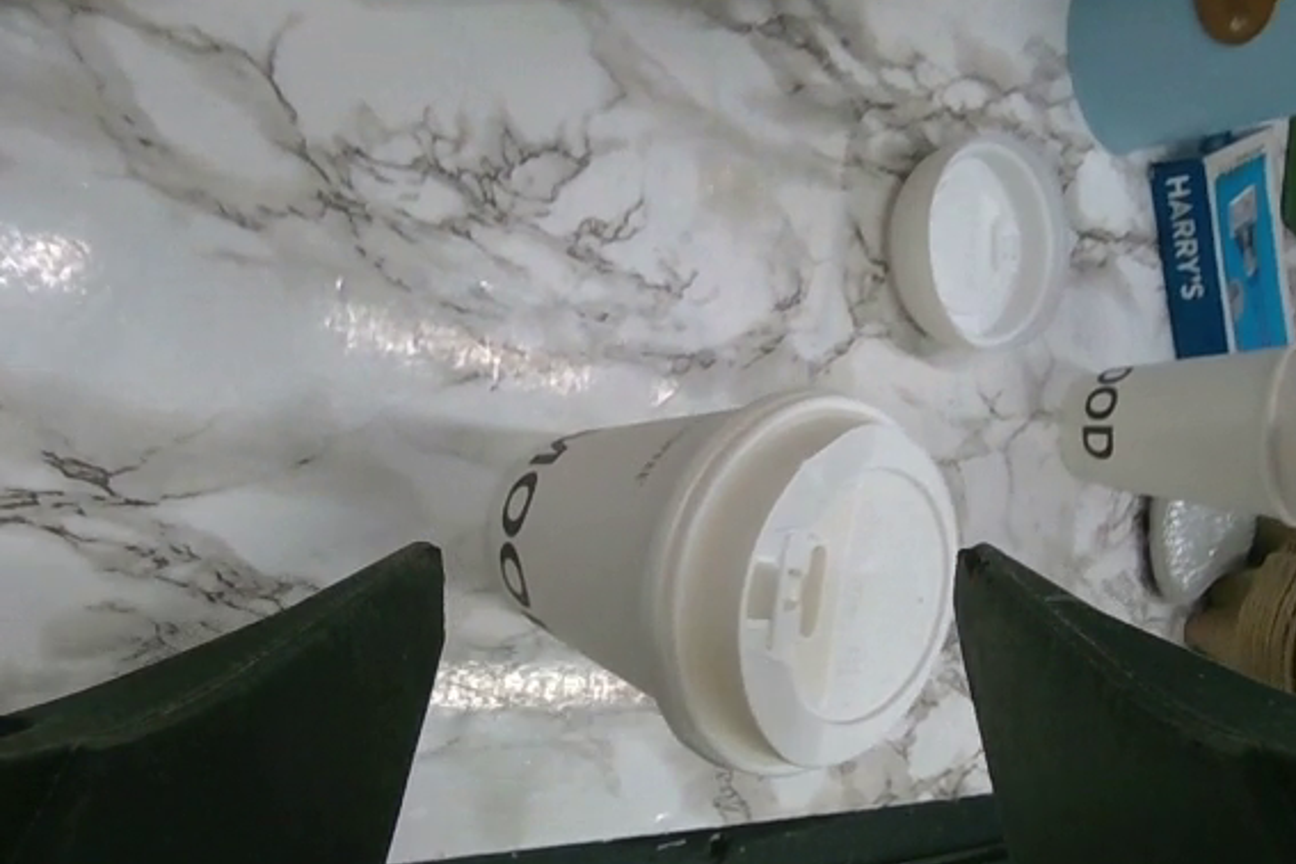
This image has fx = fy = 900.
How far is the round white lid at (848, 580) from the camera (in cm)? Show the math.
True span ≈ 7.6 cm
Opposite edges: (831, 764), (864, 426)
Span in pixels = √((864 - 831)² + (764 - 426)²) = 340 px
Depth = focal length × true span / span in pixels = 900 × 7.6 / 340 = 20.1 cm
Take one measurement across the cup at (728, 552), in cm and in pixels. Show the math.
True span ≈ 8.1 cm
Opposite edges: (703, 417), (771, 774)
Span in pixels = √((771 - 703)² + (774 - 417)²) = 363 px
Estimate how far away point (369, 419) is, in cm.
25.0
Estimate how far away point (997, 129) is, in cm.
43.8
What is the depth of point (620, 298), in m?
0.302
